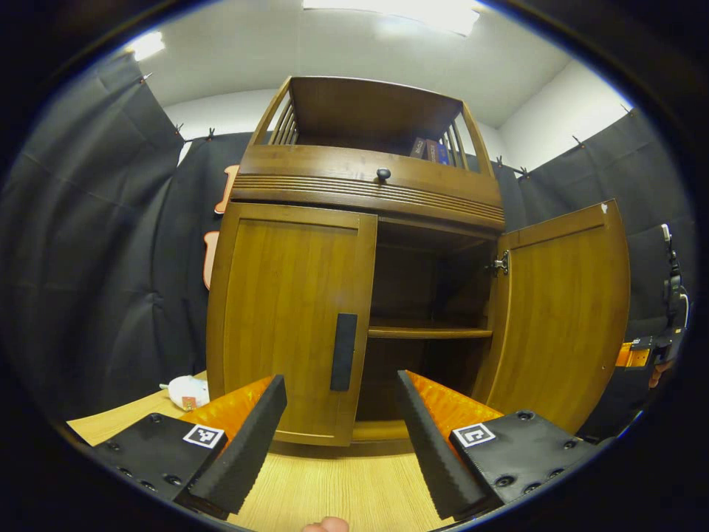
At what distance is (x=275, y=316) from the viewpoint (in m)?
0.373

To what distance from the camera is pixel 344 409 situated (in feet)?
1.196

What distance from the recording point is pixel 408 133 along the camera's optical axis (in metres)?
0.780

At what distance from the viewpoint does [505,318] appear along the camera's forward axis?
380mm

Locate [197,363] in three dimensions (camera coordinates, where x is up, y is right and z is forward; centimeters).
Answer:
(-56.6, -79.2, 91.4)

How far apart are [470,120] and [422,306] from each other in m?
0.701

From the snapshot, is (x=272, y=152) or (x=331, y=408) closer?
(x=331, y=408)

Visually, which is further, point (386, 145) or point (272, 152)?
point (386, 145)

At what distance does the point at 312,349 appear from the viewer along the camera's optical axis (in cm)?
37.3

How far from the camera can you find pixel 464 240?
1.610 ft

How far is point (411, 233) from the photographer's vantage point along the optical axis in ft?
1.632

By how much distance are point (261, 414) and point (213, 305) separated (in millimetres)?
333

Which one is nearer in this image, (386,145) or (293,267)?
(293,267)

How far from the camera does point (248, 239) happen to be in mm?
382

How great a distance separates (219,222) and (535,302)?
1164 millimetres

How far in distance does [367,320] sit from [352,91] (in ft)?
2.554

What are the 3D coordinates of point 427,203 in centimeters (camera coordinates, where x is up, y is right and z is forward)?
(13.5, 14.2, 42.3)

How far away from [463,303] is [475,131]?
54.8cm

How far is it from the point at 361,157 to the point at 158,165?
1.156 m

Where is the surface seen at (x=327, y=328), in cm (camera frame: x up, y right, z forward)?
(-11.9, -4.4, 38.0)

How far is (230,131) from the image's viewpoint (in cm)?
106.1

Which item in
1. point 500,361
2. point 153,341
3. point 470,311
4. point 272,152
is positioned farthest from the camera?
point 153,341

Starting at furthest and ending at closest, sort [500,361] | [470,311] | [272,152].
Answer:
1. [470,311]
2. [272,152]
3. [500,361]
